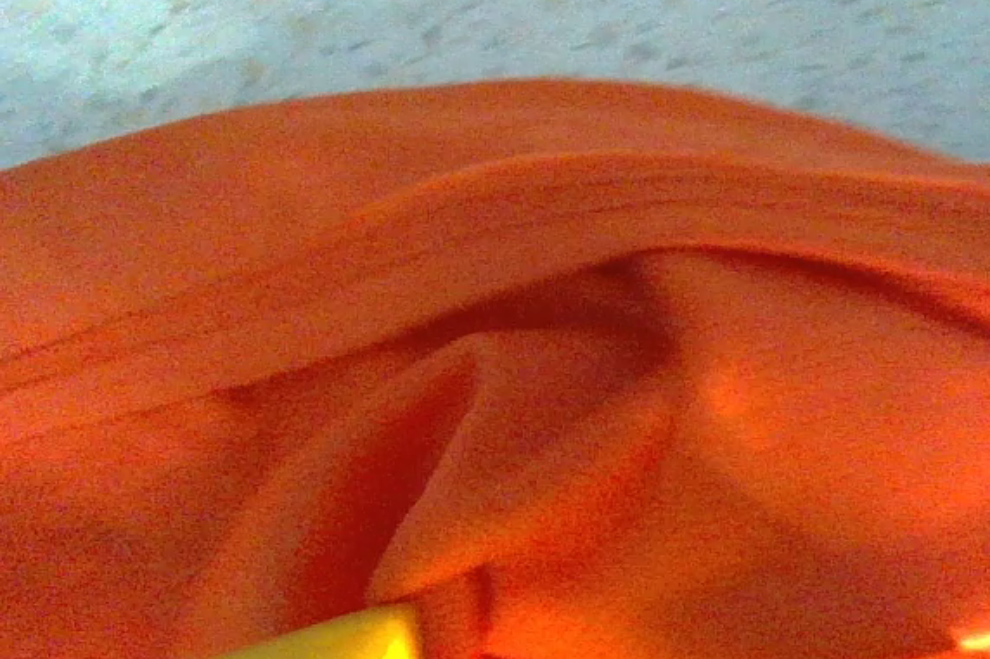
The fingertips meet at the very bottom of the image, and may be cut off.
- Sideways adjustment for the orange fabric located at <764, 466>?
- About 21 mm right.
